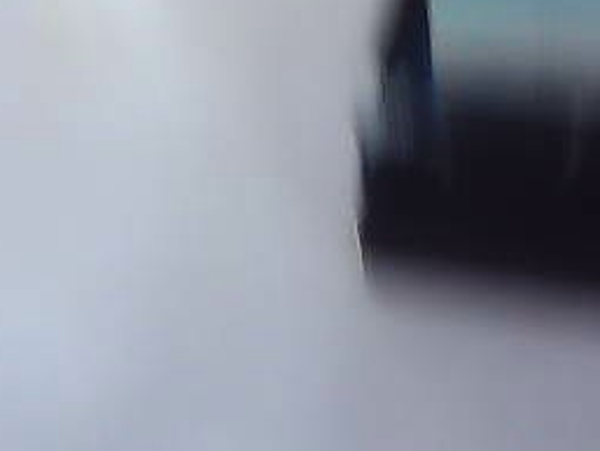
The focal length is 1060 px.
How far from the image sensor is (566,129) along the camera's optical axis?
28.7cm

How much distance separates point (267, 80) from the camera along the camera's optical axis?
0.384 meters

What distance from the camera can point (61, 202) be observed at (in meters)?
0.373

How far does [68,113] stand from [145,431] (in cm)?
13.6

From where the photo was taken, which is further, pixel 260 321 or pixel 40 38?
pixel 40 38

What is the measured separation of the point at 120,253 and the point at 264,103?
75 millimetres

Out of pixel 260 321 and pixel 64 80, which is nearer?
pixel 260 321

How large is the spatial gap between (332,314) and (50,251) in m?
0.103

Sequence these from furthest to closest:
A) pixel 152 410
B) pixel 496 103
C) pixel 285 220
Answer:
pixel 285 220 > pixel 152 410 > pixel 496 103

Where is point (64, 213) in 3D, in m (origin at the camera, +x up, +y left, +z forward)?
(0.004, 0.083, 0.370)

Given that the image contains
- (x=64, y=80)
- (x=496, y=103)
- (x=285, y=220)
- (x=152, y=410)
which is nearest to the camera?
(x=496, y=103)

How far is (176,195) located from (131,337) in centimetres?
5.5

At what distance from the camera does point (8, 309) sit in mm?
352

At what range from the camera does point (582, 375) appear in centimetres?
30.4

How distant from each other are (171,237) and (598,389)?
0.453 feet

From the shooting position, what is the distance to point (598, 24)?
0.273 metres

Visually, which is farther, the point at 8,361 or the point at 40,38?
the point at 40,38

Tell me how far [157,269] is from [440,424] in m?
0.103

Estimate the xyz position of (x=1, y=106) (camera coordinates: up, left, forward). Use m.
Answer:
(0.047, 0.118, 0.407)

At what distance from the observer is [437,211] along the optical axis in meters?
0.304

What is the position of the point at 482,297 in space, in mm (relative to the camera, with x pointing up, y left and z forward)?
(-21, -52, 322)

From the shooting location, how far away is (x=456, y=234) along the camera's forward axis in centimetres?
30.6

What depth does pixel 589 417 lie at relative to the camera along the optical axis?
29.7 centimetres
